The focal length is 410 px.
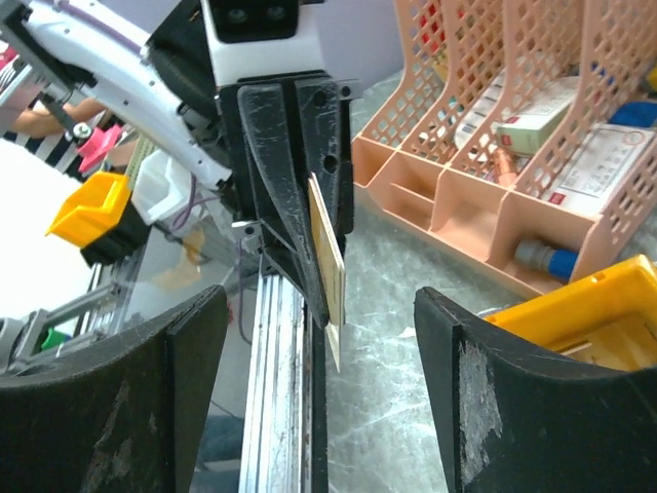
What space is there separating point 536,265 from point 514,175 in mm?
107

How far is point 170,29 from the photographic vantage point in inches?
10.07

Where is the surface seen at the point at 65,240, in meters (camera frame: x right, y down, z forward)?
(-0.601, -0.006, 0.886)

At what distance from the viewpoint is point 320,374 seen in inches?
19.73

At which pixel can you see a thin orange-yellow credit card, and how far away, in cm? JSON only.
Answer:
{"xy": [329, 269], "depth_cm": 17.4}

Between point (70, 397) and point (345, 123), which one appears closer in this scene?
point (70, 397)

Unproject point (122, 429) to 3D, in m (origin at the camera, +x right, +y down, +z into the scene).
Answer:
(-0.041, 0.036, 0.076)

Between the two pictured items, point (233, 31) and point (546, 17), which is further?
point (546, 17)

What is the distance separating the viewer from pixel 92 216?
833 millimetres

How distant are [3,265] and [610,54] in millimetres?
2185

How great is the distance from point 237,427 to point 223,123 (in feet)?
1.49

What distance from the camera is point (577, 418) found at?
0.05 m

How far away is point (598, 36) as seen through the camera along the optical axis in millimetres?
387

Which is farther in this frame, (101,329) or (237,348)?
(101,329)

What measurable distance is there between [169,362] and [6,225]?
2198 millimetres

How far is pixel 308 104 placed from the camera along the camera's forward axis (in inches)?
7.87

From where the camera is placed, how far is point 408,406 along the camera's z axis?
41.9 centimetres

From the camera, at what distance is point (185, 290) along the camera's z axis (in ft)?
2.63
